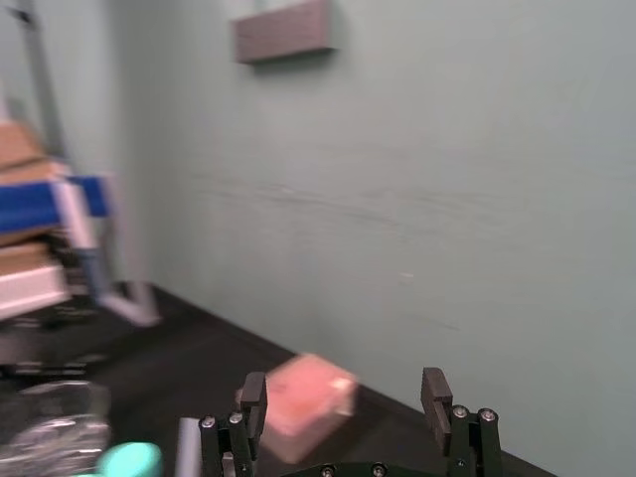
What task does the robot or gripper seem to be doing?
Possibly reaching toward tabletop objects
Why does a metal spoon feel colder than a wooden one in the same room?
Metal conducts heat away from your hand faster than wood does.
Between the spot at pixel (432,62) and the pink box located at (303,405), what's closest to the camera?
The pink box located at (303,405)
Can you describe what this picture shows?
A blurry view past two dark gripper fingers shows a black surface holding a pink box, a teal round item and clear objects, with a pale wall behind and a pile of things on the left.
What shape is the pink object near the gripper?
It is shaped like a box with a roughly flat top.
